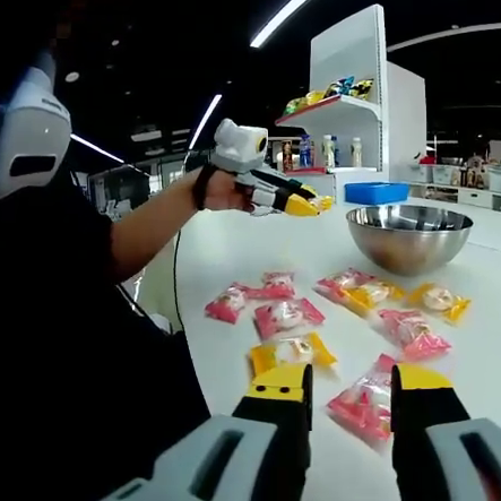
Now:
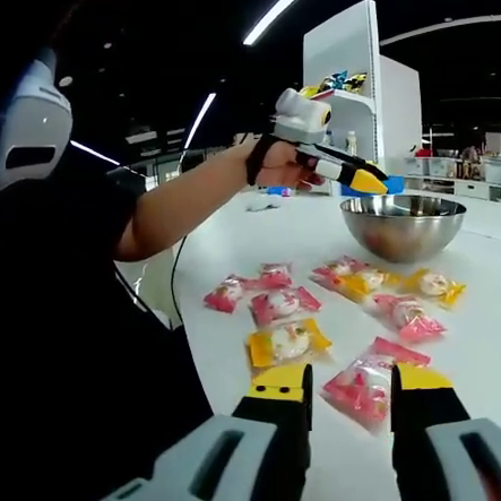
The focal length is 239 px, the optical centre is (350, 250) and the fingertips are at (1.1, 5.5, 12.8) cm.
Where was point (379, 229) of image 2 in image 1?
[385, 241]
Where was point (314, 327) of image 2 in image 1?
[319, 342]
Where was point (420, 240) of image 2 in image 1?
[425, 254]
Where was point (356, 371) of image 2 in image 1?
[361, 389]
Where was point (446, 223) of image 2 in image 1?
[452, 237]
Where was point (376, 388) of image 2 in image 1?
[381, 407]
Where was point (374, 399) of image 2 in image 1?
[379, 418]
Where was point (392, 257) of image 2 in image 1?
[397, 270]
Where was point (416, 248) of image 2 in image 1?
[421, 261]
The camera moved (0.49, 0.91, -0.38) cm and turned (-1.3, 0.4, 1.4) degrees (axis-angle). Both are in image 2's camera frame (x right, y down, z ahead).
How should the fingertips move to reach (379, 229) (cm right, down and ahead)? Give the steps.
In image 1: (385, 241)
Lens distortion: small
Corrected for the turn = (385, 241) rotated by (1.3, -0.4, -1.4) degrees = (383, 235)
Disparity in y = 235 - 229 = 6 px, too small to triangulate
Depth by eye ≈ 30.3 cm
Right of the camera = (x - centre x) * depth / focal length = (379 - 350) * 30.3 / 239 = 3.7 cm
Down from the camera = (y - centre y) * depth / focal length = (229 - 250) * 30.3 / 239 = -2.7 cm
Offset = (right, down, depth) - fingertips = (3.7, -2.7, 30.3) - (1.1, 5.5, 12.8) = (2.6, -8.2, 17.5) cm
Between the fingers? no
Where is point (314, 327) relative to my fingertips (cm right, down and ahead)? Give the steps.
In image 1: (319, 342)
Lens distortion: too large to triangulate
Depth by eye ≈ 21.7 cm
Right of the camera ≈ -3.4 cm
Down from the camera ≈ 7.3 cm
Offset = (right, down, depth) - fingertips = (-3.4, 7.3, 21.7) - (1.1, 5.5, 12.8) = (-4.5, 1.8, 8.9) cm
Between the fingers? no
